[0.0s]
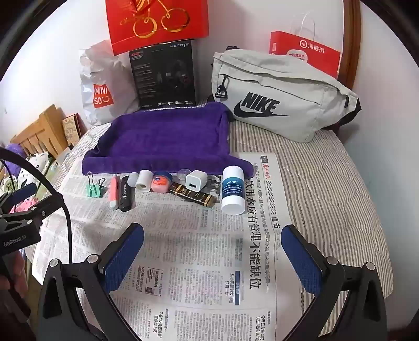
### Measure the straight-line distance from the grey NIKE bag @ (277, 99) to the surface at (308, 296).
My estimate is 15 inches.

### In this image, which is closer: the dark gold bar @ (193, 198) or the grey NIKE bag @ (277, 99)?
That's the dark gold bar.

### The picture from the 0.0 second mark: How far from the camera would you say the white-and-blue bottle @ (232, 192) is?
About 9 inches.

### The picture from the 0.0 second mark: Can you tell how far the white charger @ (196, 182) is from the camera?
Looks like 10 inches.

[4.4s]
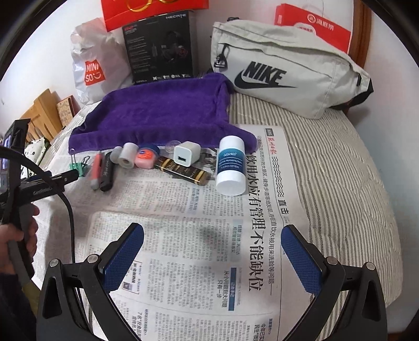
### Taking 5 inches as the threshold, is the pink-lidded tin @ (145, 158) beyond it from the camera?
Yes

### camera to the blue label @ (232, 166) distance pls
The camera is 7 inches from the blue label @ (232, 166).

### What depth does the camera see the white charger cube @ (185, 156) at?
About 8 inches from the camera.

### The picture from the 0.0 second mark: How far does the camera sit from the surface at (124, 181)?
11 inches or so.

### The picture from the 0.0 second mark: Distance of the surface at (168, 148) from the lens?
I'd say 14 inches.

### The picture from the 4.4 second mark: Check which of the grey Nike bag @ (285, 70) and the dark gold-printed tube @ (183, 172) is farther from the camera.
I think the grey Nike bag.

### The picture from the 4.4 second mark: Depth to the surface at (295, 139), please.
I'd estimate 10 inches.

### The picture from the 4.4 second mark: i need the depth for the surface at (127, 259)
Estimated at 3 inches.

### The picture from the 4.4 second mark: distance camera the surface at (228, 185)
The depth is 7 inches.

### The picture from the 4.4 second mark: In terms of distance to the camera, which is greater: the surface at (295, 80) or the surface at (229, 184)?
Looks like the surface at (295, 80).

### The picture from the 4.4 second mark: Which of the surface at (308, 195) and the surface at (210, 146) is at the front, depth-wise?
Closer: the surface at (308, 195)

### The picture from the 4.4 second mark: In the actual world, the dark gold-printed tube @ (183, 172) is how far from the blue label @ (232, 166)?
Looks like 3 inches.

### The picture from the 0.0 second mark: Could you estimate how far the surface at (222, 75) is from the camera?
I'd estimate 14 inches.

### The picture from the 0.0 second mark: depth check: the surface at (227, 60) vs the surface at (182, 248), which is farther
The surface at (227, 60), it's more distant.

